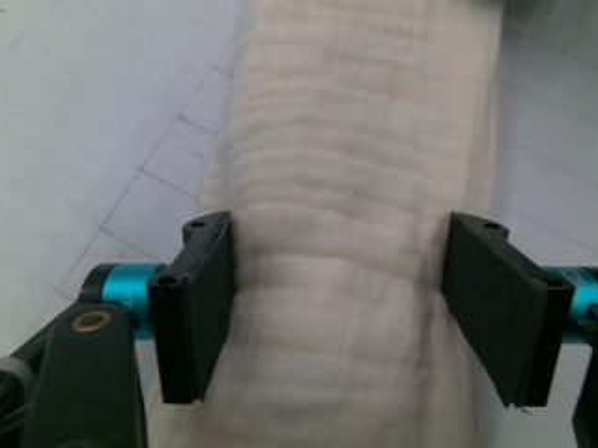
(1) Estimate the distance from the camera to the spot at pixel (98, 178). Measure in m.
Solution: Around 0.116 meters
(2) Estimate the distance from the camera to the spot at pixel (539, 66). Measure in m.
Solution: Around 0.129 meters
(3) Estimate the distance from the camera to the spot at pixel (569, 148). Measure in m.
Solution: Around 0.121 meters
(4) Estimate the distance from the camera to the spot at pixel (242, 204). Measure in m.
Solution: Around 0.089 meters
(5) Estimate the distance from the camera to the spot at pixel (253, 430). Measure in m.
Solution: Around 0.078 meters
